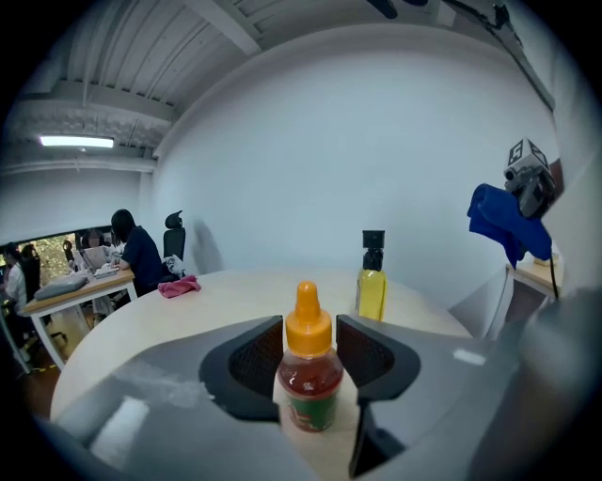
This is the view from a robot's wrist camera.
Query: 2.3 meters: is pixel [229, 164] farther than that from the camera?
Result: No
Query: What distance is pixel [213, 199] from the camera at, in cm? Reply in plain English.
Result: Pixel [213, 199] has a depth from the camera of 114 centimeters.
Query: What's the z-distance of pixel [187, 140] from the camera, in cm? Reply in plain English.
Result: Along the camera's viewing axis, pixel [187, 140] is 124 centimeters out.
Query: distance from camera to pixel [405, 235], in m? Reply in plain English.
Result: Pixel [405, 235] lies at roughly 0.66 meters from the camera.
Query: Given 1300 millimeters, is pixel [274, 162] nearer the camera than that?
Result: Yes
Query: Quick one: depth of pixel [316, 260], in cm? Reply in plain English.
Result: Seen from the camera, pixel [316, 260] lies at a depth of 87 centimeters.
